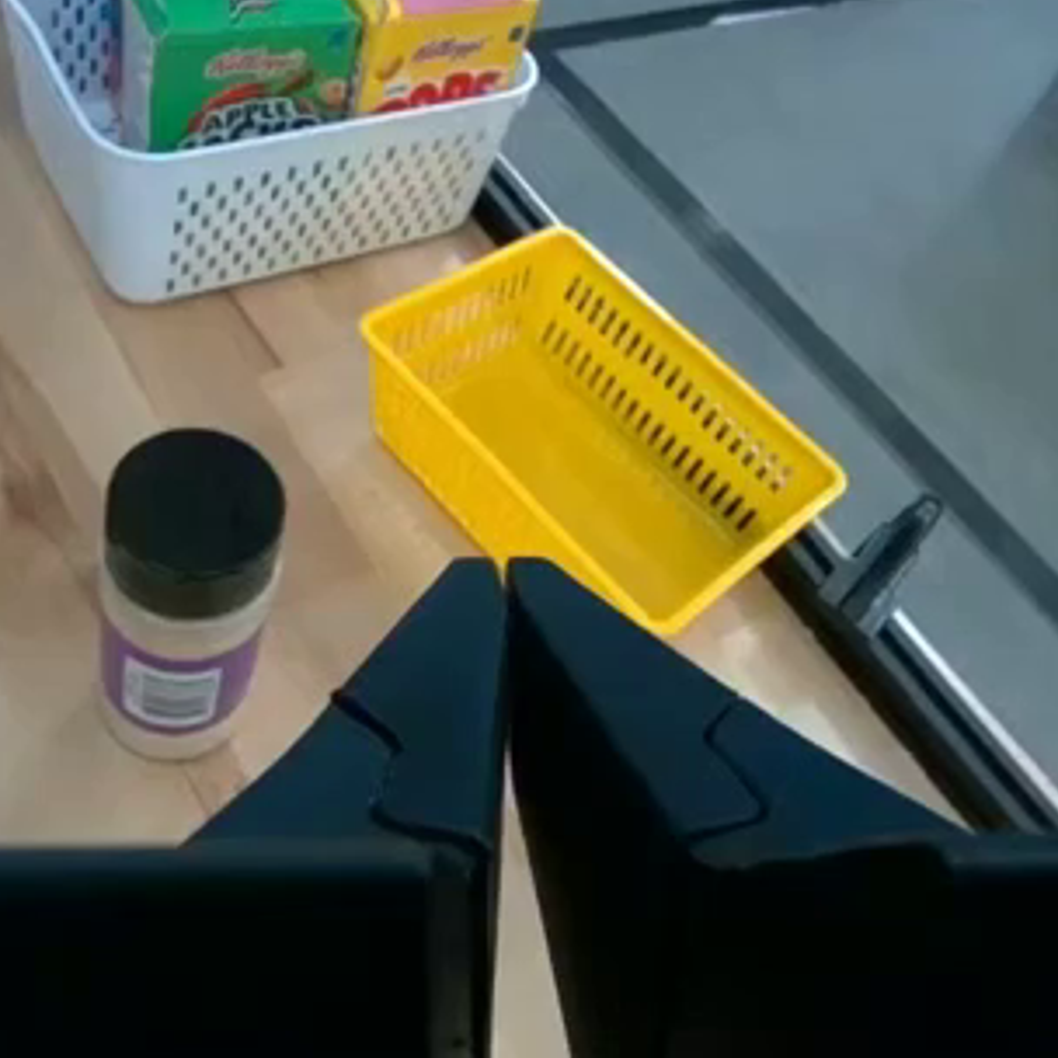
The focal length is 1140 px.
Is the dark-lidded jar at x=196, y=495's width bigger than 2 cm? Answer yes or no. Yes.
Which is nearer in depth, the white perforated bin at x=220, y=217 or the purple label? Tell me briefly. The purple label, by the look of it.
The yellow bin at x=614, y=464 or the dark-lidded jar at x=196, y=495: which one is farther away from the camera? Tell me briefly. That would be the yellow bin.
